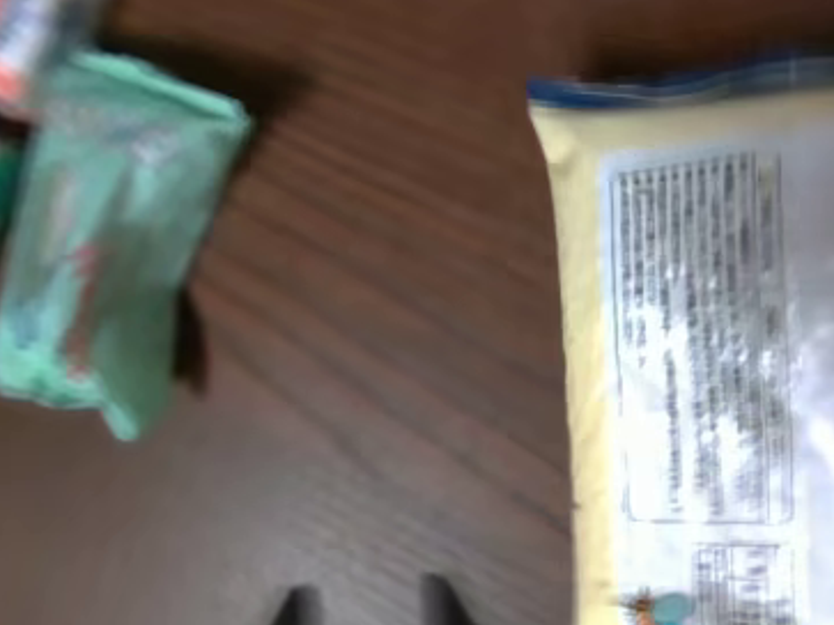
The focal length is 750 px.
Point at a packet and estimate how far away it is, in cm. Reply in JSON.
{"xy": [139, 141], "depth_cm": 21.6}
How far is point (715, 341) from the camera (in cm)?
16.0
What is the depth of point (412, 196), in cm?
22.7
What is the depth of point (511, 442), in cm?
22.3
